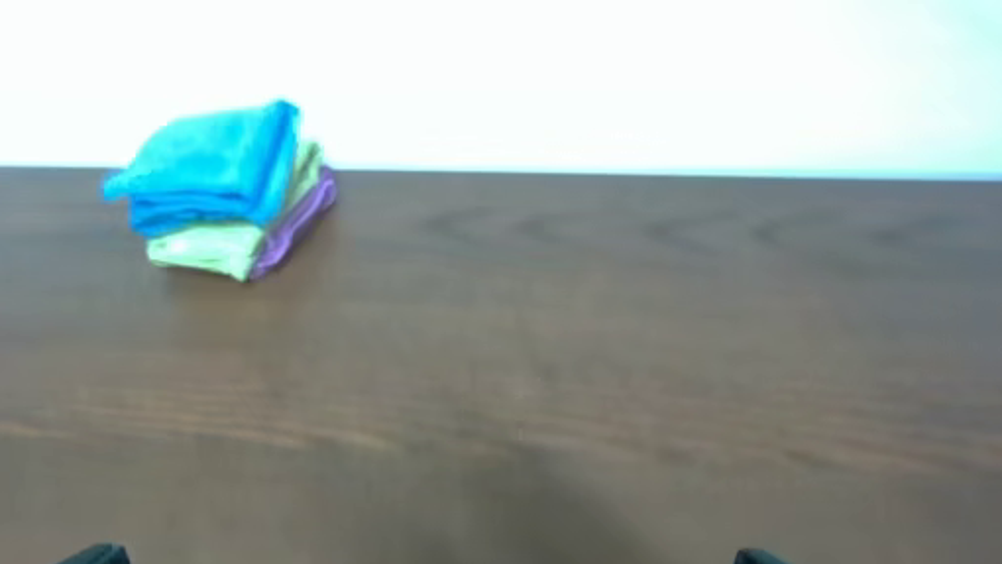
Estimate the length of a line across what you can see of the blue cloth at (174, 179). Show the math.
Actual span ≈ 15.0 cm
Endpoints: (102, 193), (294, 158)
Span in pixels = √((294 − 102)² + (193 − 158)²) = 195 px
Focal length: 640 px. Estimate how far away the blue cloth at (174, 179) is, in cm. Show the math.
Depth = focal length × actual span / span in pixels = 640 × 15.0 / 195 = 49.2 cm
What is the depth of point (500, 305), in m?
0.506
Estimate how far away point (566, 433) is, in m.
0.416
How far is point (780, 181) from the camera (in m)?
0.625
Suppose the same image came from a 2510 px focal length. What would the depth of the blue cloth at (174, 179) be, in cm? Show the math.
Depth = focal length × actual span / span in pixels = 2510 × 15.0 / 195 = 193.1 cm
